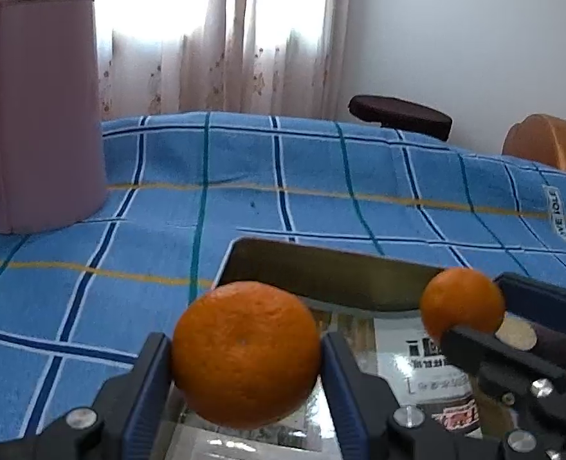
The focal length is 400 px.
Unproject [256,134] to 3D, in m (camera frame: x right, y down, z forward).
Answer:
(-0.028, -0.108, 0.435)

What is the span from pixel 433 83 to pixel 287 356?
2.62 meters

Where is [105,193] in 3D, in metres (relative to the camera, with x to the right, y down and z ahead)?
(-0.176, -0.038, 0.363)

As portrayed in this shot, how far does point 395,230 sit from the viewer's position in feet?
1.22

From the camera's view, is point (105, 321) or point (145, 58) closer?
point (105, 321)

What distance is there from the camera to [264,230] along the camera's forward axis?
345 mm

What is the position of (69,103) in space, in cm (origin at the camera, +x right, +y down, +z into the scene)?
(-17.9, -11.0, 28.7)

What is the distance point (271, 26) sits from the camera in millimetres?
1664

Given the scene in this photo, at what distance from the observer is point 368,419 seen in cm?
7.8

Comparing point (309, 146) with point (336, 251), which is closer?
point (336, 251)

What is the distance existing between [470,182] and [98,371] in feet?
1.45

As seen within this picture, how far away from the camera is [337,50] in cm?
226.8

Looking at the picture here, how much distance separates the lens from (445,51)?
7.205 feet

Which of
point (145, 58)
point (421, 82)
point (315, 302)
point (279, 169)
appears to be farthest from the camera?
point (421, 82)

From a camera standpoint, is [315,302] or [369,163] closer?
[315,302]

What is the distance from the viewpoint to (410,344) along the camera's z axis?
233mm

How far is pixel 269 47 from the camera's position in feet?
5.55

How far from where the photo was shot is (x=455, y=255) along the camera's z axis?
343 mm

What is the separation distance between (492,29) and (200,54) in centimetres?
188.7

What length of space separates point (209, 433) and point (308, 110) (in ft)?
7.14

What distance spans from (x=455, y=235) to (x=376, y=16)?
2417mm

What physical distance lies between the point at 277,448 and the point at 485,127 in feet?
8.53

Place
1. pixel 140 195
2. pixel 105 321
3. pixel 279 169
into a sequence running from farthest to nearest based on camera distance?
1. pixel 279 169
2. pixel 140 195
3. pixel 105 321
